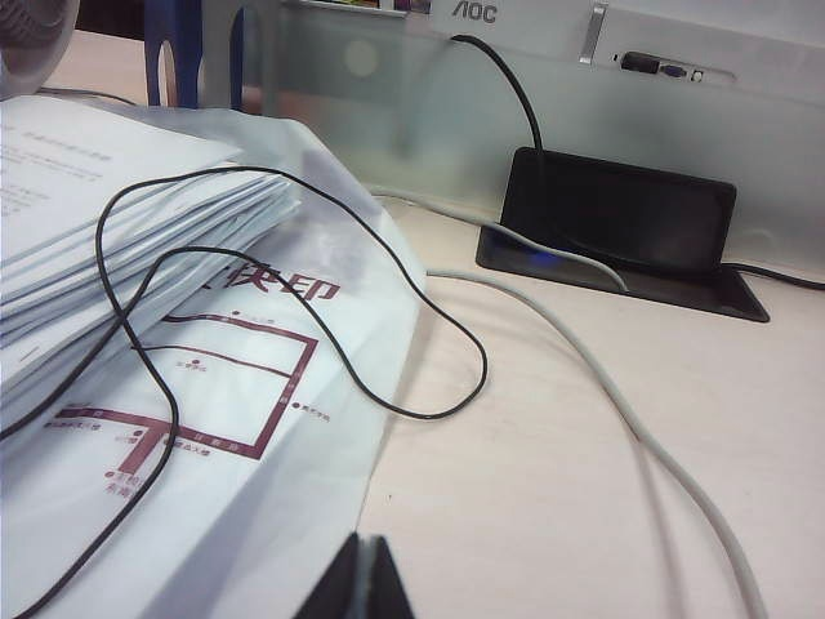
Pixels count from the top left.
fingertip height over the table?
15.3 centimetres.
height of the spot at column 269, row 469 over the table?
1.8 centimetres.
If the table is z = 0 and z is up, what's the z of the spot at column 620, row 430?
0.0 centimetres.
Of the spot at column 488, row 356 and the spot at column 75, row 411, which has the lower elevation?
The spot at column 488, row 356.
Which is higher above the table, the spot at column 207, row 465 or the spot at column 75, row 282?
The spot at column 75, row 282.
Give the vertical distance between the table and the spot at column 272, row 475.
1.6 centimetres.
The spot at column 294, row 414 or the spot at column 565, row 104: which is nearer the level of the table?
The spot at column 294, row 414.
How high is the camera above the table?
23.6 centimetres.
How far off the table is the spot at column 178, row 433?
2.5 centimetres.
